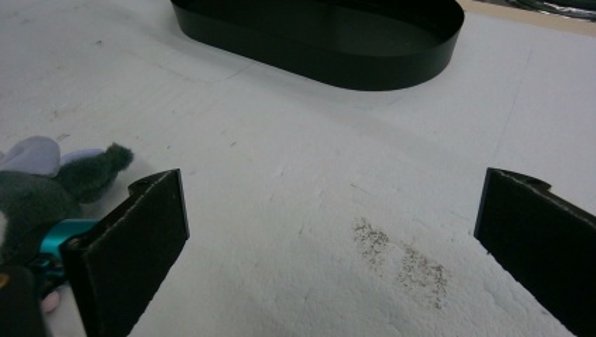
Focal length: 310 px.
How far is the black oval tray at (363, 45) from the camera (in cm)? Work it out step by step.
Real size ~ 20.7 cm
Edge pixels: (212, 44), (453, 44)
Apparent size = 453 - 212 = 241 px
Depth = focal length * real size / apparent size = 310 * 20.7 / 241 = 26.6 cm
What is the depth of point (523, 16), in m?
0.306
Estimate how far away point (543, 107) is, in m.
0.215
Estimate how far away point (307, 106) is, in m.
0.228
